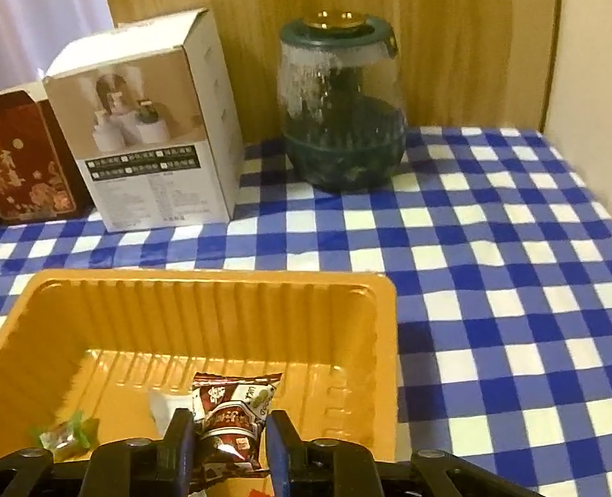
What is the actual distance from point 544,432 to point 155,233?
384mm

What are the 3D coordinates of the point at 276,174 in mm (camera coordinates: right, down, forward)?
(-31, -81, 516)

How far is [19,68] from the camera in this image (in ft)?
3.99

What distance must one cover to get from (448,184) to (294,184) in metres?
0.16

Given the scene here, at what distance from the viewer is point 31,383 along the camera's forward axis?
0.976ft

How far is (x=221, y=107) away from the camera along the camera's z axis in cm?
44.8

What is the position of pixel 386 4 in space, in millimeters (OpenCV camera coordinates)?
(95, -264, 469)

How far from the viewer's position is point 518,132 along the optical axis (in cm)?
56.7

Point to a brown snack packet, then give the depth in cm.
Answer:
[231,413], 13.5 cm

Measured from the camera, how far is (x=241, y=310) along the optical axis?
318mm

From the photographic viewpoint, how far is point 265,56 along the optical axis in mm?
496

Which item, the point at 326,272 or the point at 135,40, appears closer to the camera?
the point at 326,272

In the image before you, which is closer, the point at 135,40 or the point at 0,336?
the point at 0,336

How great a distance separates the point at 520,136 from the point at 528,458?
16.65 inches

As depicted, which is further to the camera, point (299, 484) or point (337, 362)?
point (337, 362)

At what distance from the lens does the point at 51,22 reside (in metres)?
1.16

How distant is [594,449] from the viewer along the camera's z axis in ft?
0.86

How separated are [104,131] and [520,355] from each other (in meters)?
0.39
